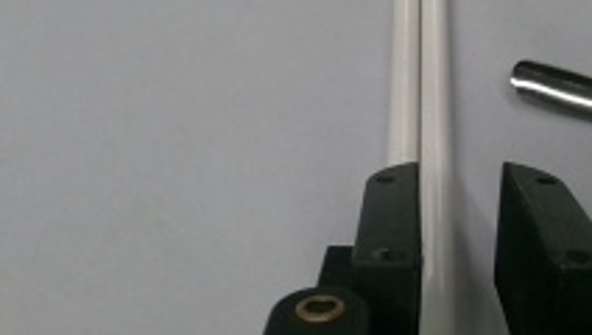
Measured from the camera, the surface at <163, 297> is 13.0 cm away.
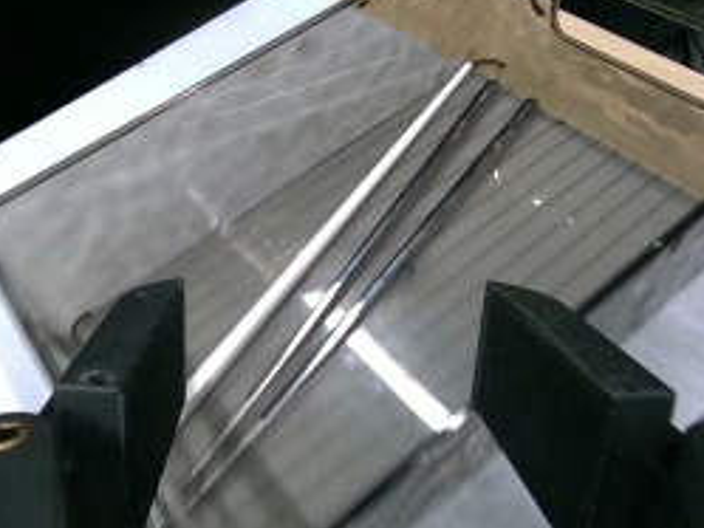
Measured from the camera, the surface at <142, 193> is 23.7 cm away.
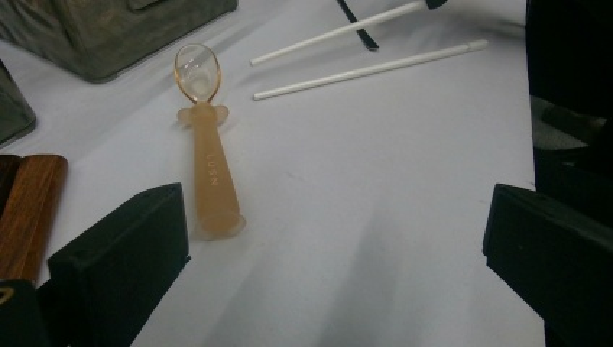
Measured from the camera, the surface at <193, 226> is 14.2 cm away.
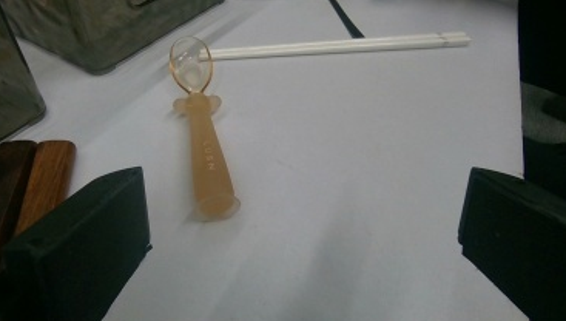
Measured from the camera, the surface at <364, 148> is 20.6 cm away.
